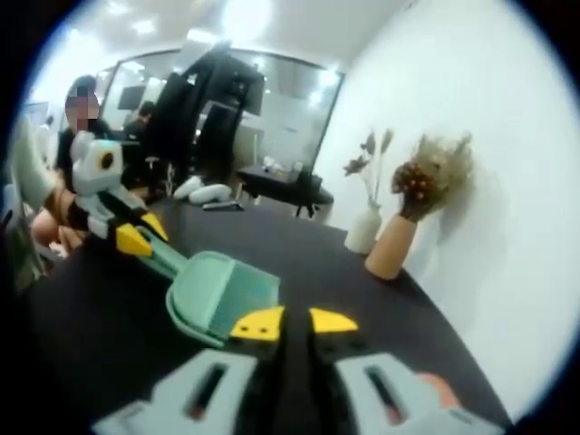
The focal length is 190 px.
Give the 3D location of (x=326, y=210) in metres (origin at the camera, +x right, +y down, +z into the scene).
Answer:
(0.213, -0.058, 1.408)

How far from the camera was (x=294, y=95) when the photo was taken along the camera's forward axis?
2117 millimetres

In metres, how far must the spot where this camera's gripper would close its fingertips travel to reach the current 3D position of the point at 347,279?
0.234

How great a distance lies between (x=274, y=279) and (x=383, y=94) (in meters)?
1.102

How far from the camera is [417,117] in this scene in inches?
20.81

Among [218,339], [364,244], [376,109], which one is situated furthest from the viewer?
[376,109]

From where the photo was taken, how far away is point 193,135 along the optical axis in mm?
578

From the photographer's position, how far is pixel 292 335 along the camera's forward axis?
0.607 feet

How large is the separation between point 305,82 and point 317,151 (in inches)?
39.48

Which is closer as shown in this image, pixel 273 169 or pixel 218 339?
pixel 218 339

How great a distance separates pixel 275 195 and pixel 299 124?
1.451 metres

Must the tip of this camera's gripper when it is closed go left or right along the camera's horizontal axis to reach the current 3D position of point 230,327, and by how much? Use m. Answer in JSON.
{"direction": "left", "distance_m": 0.077}

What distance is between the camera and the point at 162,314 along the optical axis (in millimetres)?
144

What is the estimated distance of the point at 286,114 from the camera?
7.217ft

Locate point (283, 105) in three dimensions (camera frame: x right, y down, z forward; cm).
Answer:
(-19.4, -147.0, 216.4)

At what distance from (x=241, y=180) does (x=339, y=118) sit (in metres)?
1.246

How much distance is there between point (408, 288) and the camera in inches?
14.26

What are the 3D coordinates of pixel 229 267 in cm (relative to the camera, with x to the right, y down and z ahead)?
(-8.8, 6.3, 22.8)

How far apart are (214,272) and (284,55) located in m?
2.855

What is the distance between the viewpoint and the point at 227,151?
1001mm

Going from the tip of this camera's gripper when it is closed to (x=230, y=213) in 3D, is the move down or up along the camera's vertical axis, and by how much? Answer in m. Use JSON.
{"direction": "up", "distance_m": 0.068}

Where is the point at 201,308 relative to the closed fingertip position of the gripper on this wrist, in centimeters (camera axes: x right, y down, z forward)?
(-10.3, 3.0, 2.2)

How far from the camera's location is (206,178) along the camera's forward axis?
1020 mm

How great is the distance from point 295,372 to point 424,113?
765 millimetres

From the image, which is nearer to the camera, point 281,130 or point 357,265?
point 357,265

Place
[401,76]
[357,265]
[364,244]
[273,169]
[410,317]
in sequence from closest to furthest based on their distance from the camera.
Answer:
[410,317] < [357,265] < [364,244] < [401,76] < [273,169]

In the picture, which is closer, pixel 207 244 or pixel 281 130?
pixel 207 244
